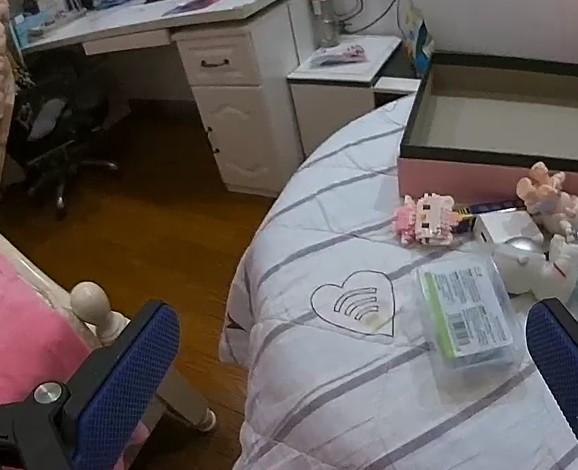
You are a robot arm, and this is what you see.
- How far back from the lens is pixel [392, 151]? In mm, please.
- 449 mm
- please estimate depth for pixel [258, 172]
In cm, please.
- 151.7 cm
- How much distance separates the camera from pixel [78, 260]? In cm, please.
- 154.8 cm
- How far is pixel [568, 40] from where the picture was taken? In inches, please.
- 43.4 in
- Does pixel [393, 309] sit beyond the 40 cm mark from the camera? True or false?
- false
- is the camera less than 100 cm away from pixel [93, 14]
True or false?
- false
